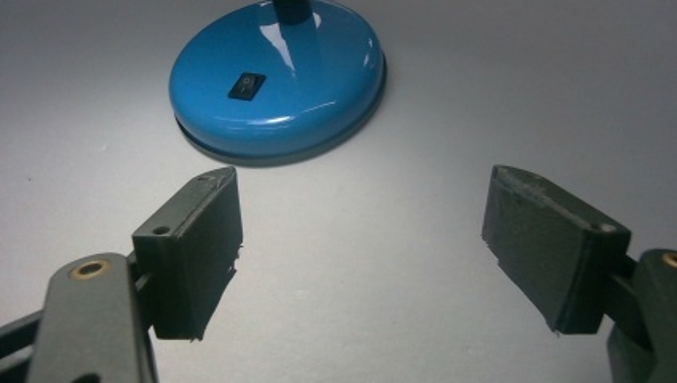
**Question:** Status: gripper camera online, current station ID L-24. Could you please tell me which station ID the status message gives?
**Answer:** Station ID L-24

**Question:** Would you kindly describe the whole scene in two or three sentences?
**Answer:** Two dark gripper jaws reach in from the left and right sides of the view, with an open gap between them. Beyond them, a shiny blue round base with a small black switch and a dark stem sits on a plain, light grey surface. The rest of the surface is mostly bare.

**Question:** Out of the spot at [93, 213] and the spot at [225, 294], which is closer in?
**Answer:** spot at [225, 294]

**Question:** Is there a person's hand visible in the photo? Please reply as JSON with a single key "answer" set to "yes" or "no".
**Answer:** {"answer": "no"}

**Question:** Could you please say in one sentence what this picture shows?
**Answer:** A robot gripper with two dark jaws is open above a pale surface, with a glossy blue round base behind it.

